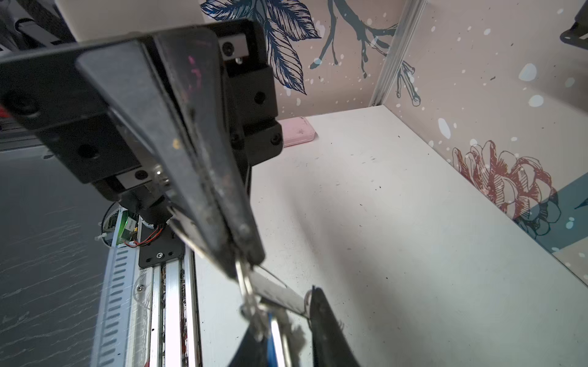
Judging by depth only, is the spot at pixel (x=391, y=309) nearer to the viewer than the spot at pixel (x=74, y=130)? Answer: no
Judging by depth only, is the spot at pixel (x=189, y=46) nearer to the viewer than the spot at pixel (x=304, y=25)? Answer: yes
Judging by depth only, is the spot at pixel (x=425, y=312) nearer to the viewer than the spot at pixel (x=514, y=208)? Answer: yes
